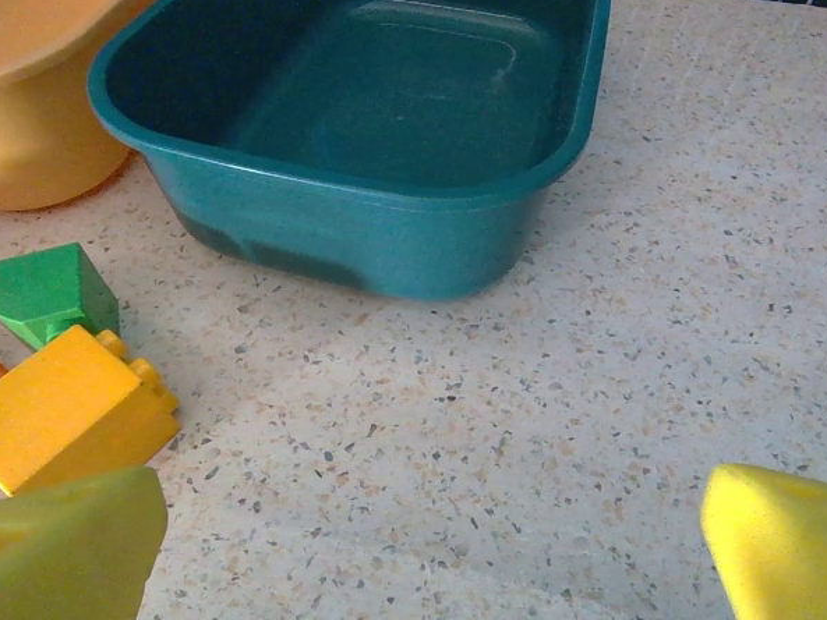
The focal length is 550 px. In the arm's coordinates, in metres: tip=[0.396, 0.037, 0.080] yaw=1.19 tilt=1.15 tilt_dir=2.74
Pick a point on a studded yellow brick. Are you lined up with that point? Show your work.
Studded yellow brick: at (66, 403)
Spot straight below the gripper: (417, 583)
Gap right in the image ~ -0.094 m
Gap up in the image ~ 0.035 m
Image right, in the arm's axes = (cos(yaw), sin(yaw)) = (cos(1.19), sin(1.19)) = (0.372, 0.928)
Image up, in the arm's axes = (-sin(yaw), cos(yaw)) = (-0.928, 0.372)
Move = gap right * image right + gap up * image up = -0.094 * (0.372, 0.928) + 0.035 * (-0.928, 0.372) = (-0.067, -0.074) m
New position = tip + move = (0.396, 0.037) + (-0.067, -0.074) = (0.329, -0.037) m
Distance to move = sqrt((-0.067)**2 + (-0.074)**2) = 0.100 m
Lined up (within 0.02 m)? 0.100 >= 0.02, so no
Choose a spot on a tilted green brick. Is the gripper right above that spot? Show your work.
Tilted green brick: at (39, 291)
Spot straight below the gripper: (417, 583)
Gap right in the image ~ -0.117 m
Gap up in the image ~ 0.071 m
Image right, in the arm's axes = (cos(yaw), sin(yaw)) = (cos(1.19), sin(1.19)) = (0.372, 0.928)
Image up, in the arm's axes = (-sin(yaw), cos(yaw)) = (-0.928, 0.372)
Move = gap right * image right + gap up * image up = -0.117 * (0.372, 0.928) + 0.071 * (-0.928, 0.372) = (-0.109, -0.082) m
New position = tip + move = (0.396, 0.037) + (-0.109, -0.082) = (0.287, -0.045) m
Distance to move = sqrt((-0.109)**2 + (-0.082)**2) = 0.136 m
Lined up (within 0.02 m)? 0.136 >= 0.02, so no
